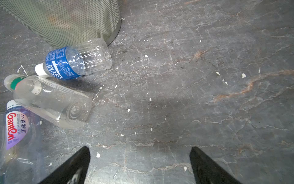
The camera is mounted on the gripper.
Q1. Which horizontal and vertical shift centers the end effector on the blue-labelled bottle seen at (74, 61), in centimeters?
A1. 13.0 cm to the left, 4.6 cm up

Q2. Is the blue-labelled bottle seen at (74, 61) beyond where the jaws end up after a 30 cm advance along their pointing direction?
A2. No

